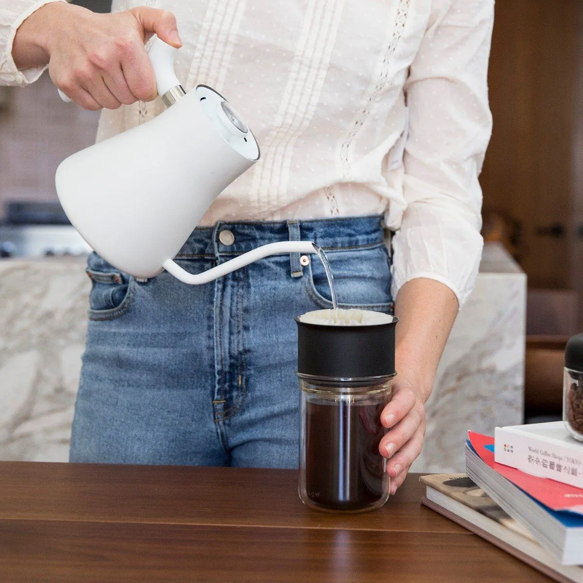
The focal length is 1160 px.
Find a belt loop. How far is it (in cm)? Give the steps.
Position in the image: (295, 256)
Edge pixels: (293, 220), (296, 277)
Span in pixels = √((296 - 293)² + (277 - 220)²) = 57 px
Actual span ≈ 6.3 cm
Distance = focal length × actual span / span in pixels = 1160 × 6.3 / 57 = 128.2 cm
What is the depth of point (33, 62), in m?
1.185
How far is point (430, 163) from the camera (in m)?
1.401
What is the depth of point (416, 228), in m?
1.381
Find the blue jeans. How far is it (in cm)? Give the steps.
Position in the image: (215, 347)
Edge pixels: (70, 449), (381, 228)
Span in pixels = √((381 - 70)² + (449 - 228)²) = 382 px
Actual span ≈ 42.6 cm
Distance = focal length × actual span / span in pixels = 1160 × 42.6 / 382 = 129.4 cm
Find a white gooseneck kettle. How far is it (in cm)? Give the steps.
Position in the image: (162, 180)
Edge pixels: (101, 255), (227, 101)
Span in pixels = √((227 - 101)² + (255 - 101)²) = 199 px
Actual span ≈ 18.8 cm
Distance = focal length × actual span / span in pixels = 1160 × 18.8 / 199 = 109.6 cm
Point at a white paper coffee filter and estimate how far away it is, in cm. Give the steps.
Position in the image: (346, 317)
Edge pixels: (300, 317), (393, 318)
Span in pixels = √((393 - 300)² + (318 - 317)²) = 93 px
Actual span ≈ 8.8 cm
Distance = focal length × actual span / span in pixels = 1160 × 8.8 / 93 = 109.8 cm
